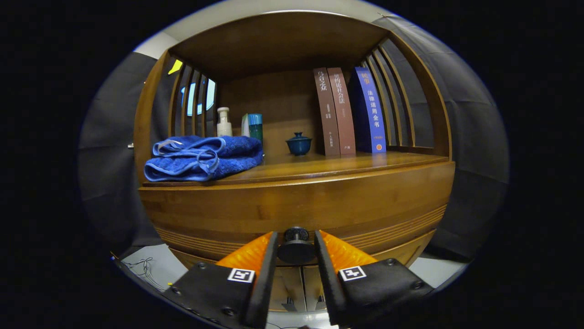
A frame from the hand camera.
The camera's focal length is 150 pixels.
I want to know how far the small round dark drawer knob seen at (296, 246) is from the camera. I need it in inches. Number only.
5
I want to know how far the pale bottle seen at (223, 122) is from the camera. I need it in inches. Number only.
14
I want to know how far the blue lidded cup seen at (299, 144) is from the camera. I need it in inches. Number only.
15
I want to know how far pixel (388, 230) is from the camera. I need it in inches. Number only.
6
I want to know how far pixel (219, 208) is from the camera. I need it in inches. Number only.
6
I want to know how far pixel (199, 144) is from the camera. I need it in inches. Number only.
7
